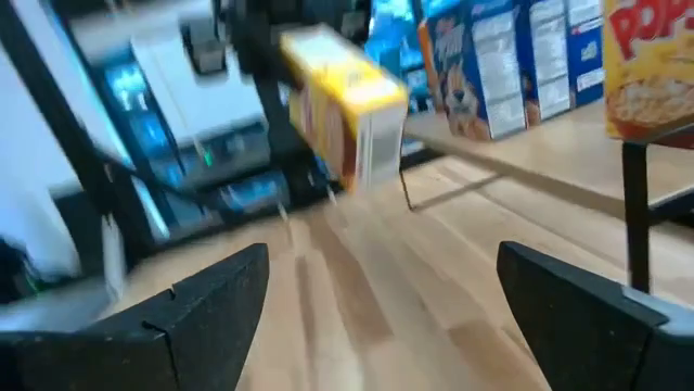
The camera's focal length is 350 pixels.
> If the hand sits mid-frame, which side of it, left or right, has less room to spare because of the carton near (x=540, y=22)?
right
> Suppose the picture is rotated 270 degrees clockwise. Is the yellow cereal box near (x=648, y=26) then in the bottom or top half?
top
